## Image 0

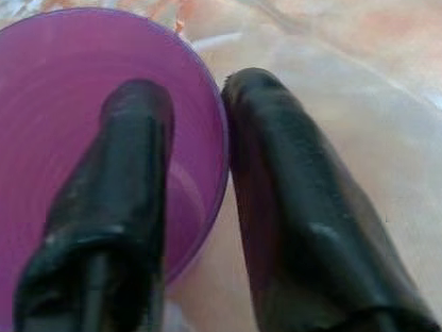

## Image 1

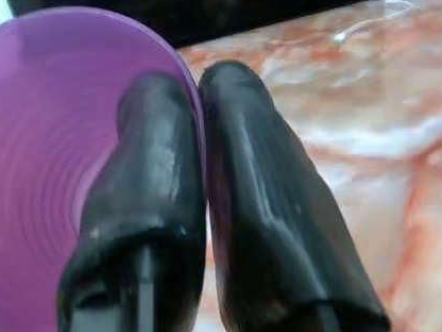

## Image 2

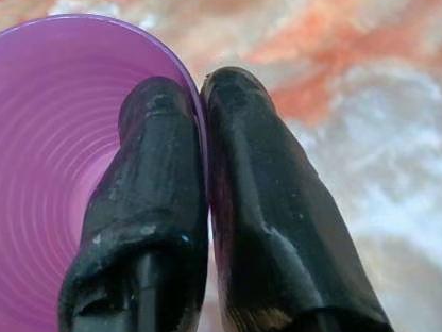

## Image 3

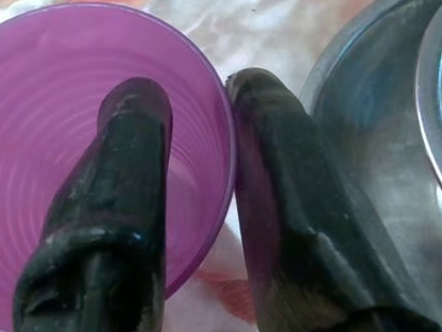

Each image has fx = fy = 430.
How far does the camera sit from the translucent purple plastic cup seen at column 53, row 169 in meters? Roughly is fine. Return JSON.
{"estimate_m": 0.15}
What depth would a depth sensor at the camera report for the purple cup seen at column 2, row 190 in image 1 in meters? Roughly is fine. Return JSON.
{"estimate_m": 0.12}
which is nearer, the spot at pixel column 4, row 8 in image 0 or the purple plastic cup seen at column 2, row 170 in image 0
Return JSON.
{"estimate": "purple plastic cup seen at column 2, row 170 in image 0"}
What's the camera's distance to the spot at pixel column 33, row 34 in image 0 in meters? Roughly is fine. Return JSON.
{"estimate_m": 0.12}
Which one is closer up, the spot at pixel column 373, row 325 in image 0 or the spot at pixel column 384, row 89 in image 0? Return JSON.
{"estimate": "spot at pixel column 373, row 325 in image 0"}
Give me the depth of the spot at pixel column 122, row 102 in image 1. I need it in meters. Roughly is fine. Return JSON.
{"estimate_m": 0.08}
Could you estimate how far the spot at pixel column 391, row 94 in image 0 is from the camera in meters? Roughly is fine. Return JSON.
{"estimate_m": 0.18}
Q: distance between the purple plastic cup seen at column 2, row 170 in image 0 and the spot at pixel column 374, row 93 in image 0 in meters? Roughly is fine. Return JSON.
{"estimate_m": 0.14}
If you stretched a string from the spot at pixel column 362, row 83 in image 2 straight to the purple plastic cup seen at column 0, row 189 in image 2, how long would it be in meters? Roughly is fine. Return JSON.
{"estimate_m": 0.22}
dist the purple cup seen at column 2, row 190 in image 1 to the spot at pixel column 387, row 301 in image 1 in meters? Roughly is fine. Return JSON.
{"estimate_m": 0.21}
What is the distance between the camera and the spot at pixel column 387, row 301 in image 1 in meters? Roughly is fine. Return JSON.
{"estimate_m": 0.25}
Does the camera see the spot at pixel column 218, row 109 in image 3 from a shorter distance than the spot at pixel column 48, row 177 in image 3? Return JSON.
{"estimate": true}
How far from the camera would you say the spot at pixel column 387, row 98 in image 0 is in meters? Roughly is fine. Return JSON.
{"estimate_m": 0.18}
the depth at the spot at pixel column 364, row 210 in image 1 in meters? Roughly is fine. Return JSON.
{"estimate_m": 0.32}
